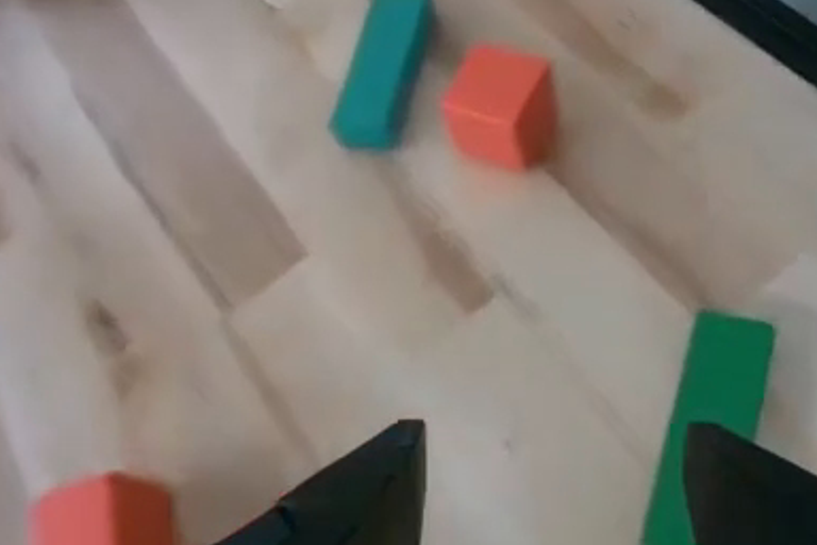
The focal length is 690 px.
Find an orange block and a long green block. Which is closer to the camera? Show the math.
Orange block: pixel (503, 94), depth ≈ 23.7 cm
Long green block: pixel (398, 24), depth ≈ 28.0 cm
Comparison: 23.7 < 28.0
Closer: orange block
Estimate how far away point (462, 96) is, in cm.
24.0
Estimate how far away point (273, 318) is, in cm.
25.5
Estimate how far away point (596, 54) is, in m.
0.27
